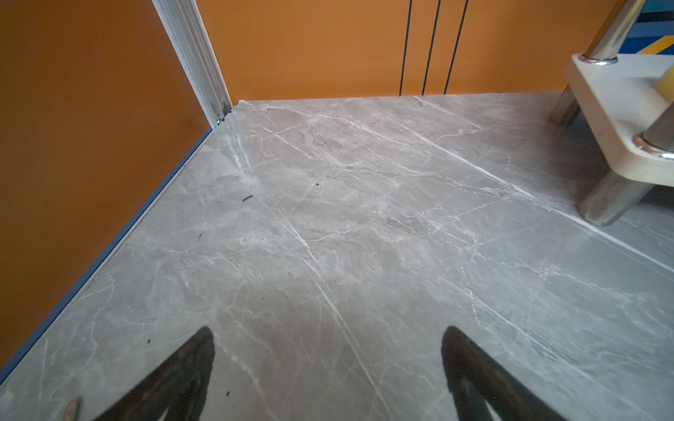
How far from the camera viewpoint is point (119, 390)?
6.04 inches

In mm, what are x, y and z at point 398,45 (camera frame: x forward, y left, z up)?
(364, -108, 233)

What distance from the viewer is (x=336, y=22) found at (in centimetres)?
35.6

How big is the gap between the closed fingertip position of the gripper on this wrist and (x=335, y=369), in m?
0.072

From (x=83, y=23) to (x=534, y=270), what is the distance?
1.532 ft

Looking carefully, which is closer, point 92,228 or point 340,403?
point 340,403

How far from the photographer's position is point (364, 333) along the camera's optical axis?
0.161m

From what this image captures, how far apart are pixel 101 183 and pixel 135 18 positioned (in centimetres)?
20.7

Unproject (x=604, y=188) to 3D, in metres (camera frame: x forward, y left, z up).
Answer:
(0.185, -0.216, 0.013)

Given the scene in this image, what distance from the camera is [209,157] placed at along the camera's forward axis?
322 mm

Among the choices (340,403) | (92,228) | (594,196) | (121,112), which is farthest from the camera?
(121,112)

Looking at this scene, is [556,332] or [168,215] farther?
[168,215]

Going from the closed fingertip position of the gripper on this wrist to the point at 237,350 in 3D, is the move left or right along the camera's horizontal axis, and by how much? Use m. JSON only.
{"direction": "left", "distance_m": 0.061}

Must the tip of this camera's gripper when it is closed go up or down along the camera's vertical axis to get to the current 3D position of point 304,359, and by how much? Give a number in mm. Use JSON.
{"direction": "down", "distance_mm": 43}

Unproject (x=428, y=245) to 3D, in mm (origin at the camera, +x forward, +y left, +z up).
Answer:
(200, -85, -31)

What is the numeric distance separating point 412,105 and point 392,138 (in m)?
0.093

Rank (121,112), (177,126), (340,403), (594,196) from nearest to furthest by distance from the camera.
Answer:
1. (340,403)
2. (594,196)
3. (121,112)
4. (177,126)

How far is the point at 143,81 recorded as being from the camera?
0.302 m

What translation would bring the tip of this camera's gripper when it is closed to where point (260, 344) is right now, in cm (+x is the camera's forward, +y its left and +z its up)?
(6.9, 4.6, -3.8)

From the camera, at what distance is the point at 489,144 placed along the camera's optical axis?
282mm

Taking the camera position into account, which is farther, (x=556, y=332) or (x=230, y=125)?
(x=230, y=125)

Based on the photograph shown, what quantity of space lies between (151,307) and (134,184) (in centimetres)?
15.7

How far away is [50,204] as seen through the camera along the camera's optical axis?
0.207 meters

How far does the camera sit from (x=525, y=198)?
0.731ft

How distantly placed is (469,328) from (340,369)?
3.51 inches

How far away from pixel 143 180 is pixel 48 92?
0.104 m

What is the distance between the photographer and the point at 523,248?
190mm
